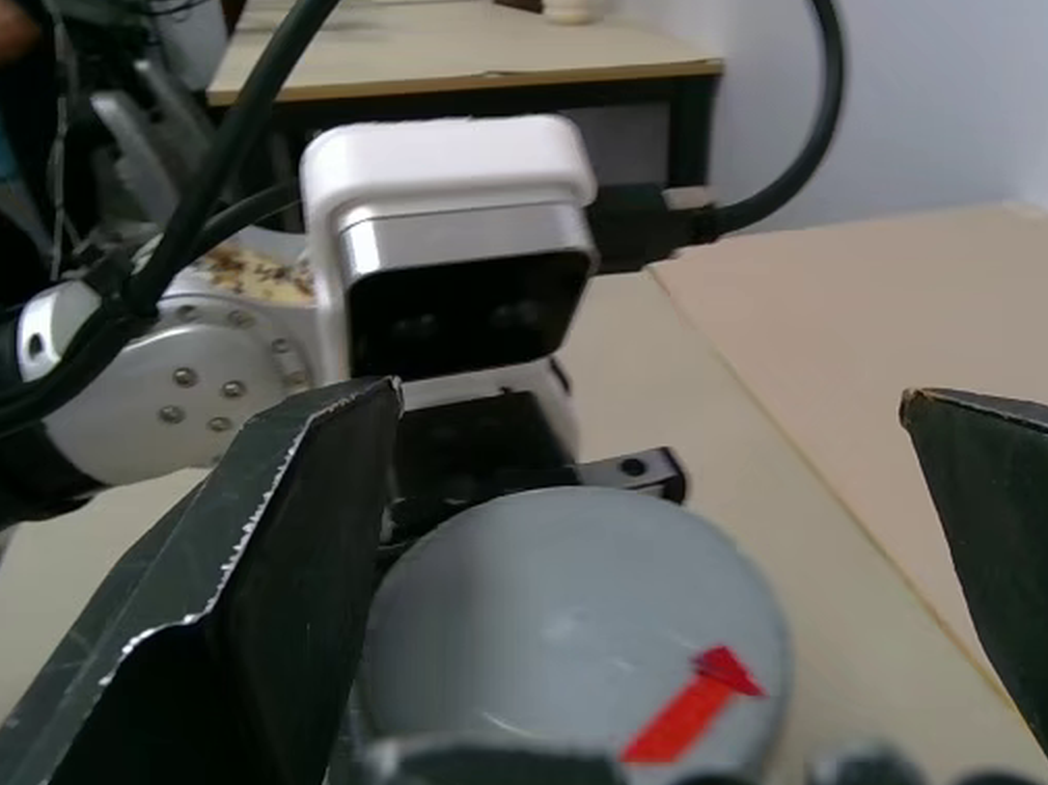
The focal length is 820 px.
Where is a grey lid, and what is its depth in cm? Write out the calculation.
Position in the image: (555, 611)
Opposite edges: (387, 579), (786, 694)
Size in the image = sqrt((786 - 387)**2 + (694 - 579)**2) = 415 px
Actual size ~ 5.1 cm
Depth = focal length * actual size / size in the image = 820 * 5.1 / 415 = 10.1 cm
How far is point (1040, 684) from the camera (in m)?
0.07
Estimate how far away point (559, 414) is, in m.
0.17
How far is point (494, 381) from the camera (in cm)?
16.5
